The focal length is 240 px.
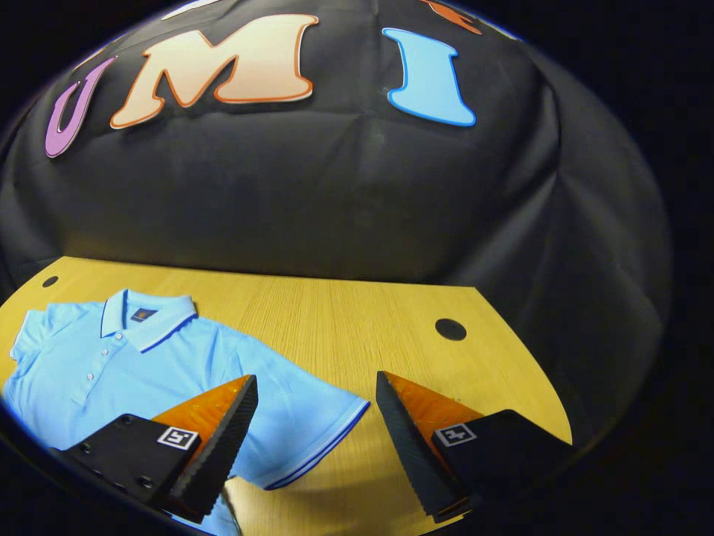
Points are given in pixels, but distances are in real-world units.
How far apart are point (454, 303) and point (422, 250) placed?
0.394ft

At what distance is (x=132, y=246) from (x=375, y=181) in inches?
18.90

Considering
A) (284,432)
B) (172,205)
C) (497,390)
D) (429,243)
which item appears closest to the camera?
(284,432)

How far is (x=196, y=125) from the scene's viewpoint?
0.236 m

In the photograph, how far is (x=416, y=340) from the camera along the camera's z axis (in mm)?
292

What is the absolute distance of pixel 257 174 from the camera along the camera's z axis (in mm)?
304

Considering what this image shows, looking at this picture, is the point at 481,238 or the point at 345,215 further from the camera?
the point at 481,238

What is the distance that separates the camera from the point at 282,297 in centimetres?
34.4

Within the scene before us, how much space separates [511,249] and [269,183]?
0.519 meters

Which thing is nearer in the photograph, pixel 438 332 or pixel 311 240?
pixel 438 332

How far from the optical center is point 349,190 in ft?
1.123

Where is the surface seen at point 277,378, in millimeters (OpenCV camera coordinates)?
(-78, 130, 211)

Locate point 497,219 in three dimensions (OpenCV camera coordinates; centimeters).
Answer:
(29.4, -11.3, 42.3)

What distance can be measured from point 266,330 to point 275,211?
7.86 inches

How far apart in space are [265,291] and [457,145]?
42.2cm

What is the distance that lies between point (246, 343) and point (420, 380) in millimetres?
207

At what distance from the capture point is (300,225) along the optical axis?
1.181 ft

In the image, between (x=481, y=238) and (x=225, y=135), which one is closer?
(x=225, y=135)

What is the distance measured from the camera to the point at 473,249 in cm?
44.5

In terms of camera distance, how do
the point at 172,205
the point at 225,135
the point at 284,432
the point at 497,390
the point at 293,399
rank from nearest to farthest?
the point at 284,432 < the point at 293,399 < the point at 497,390 < the point at 225,135 < the point at 172,205

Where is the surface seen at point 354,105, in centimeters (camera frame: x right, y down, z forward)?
(0.9, -27.2, 27.5)

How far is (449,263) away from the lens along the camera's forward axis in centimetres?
45.0

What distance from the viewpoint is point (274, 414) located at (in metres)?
0.170
